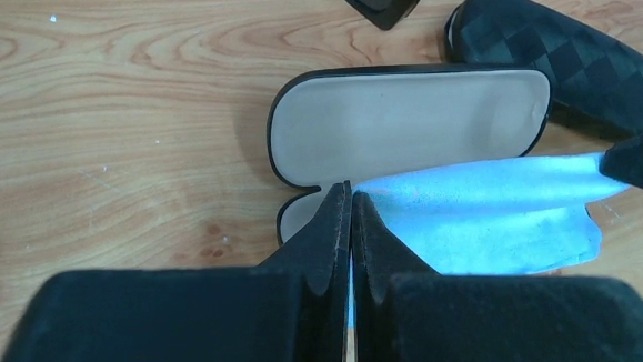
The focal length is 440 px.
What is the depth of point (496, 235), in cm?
18.0
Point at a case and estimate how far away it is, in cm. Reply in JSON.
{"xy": [354, 124], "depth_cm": 21.7}
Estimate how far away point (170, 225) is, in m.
0.199
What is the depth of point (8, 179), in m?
0.184
